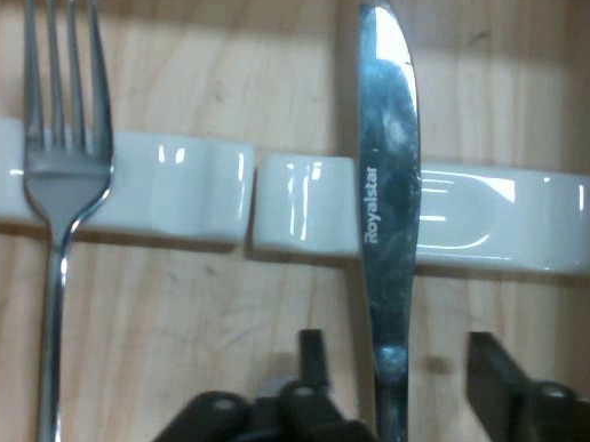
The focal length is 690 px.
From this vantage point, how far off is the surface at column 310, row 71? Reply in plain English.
I'd say 246 mm.
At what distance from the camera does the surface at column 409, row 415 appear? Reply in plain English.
That's 223 mm.
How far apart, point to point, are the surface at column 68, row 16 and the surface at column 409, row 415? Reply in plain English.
They're about 175 mm apart.
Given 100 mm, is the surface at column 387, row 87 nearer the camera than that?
no
